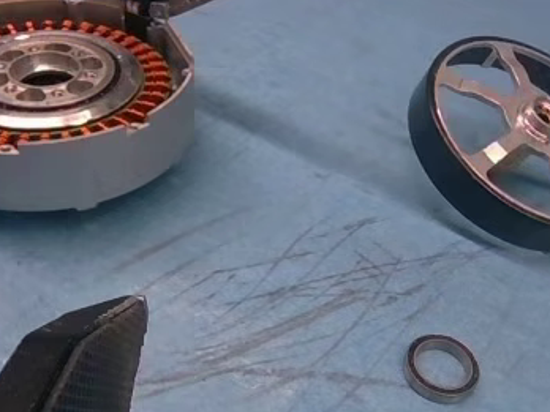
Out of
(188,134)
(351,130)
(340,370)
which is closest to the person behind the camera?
(340,370)

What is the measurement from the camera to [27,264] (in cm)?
18.5

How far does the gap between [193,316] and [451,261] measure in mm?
90

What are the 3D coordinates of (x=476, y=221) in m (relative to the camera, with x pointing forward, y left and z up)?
(0.211, -0.069, -0.006)

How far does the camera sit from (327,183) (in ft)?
0.753

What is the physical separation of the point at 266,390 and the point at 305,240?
58 millimetres

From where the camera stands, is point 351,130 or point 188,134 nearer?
point 188,134

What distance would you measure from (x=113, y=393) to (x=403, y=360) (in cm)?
11.0

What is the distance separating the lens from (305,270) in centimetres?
19.6

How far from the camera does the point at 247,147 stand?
0.239m

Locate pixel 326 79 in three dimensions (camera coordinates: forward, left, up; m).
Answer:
(0.286, -0.024, 0.057)

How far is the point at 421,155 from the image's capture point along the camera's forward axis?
21.8cm

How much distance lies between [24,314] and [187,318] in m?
0.045

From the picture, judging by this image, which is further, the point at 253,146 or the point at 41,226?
the point at 253,146

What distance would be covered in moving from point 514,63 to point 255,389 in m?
0.164

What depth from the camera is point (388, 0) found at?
0.360 m

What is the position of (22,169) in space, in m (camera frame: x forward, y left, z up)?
(0.177, 0.071, 0.010)

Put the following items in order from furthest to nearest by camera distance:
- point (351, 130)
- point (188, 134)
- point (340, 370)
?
point (351, 130)
point (188, 134)
point (340, 370)

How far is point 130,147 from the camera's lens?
186mm

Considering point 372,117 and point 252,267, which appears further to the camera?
point 372,117

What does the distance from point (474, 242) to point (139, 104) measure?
12.4 cm

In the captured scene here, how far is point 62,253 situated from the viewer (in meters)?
0.190

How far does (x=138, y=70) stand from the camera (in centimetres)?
21.6
